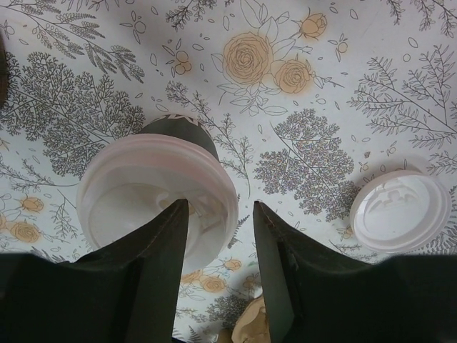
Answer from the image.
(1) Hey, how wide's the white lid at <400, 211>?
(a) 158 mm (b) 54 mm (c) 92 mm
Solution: (c) 92 mm
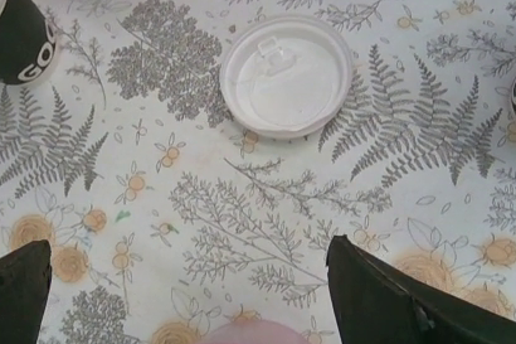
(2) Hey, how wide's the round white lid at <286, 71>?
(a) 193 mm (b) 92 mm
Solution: (b) 92 mm
